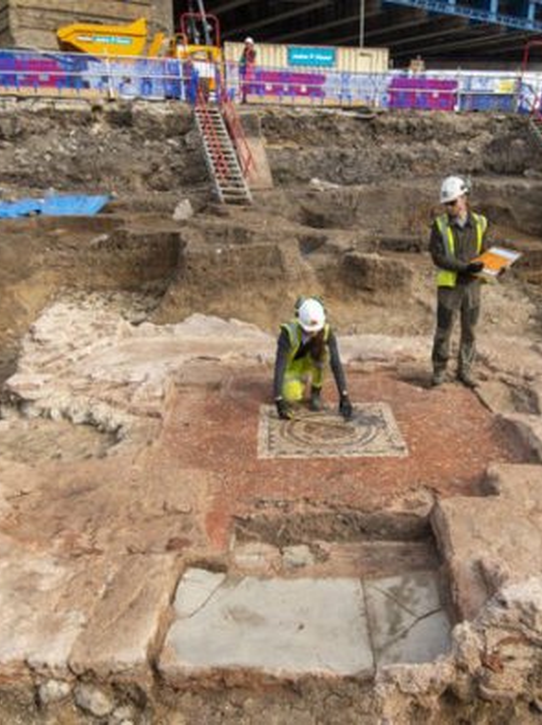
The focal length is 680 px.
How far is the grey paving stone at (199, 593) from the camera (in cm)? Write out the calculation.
Endpoints: (215, 571), (176, 616)
Physical size ≈ 31.1 cm
Size in pixels = sqrt((215 - 176)^2 + (616 - 571)^2) = 60 px
Distance = focal length * physical size / size in pixels = 680 * 31.1 / 60 = 352.5 cm
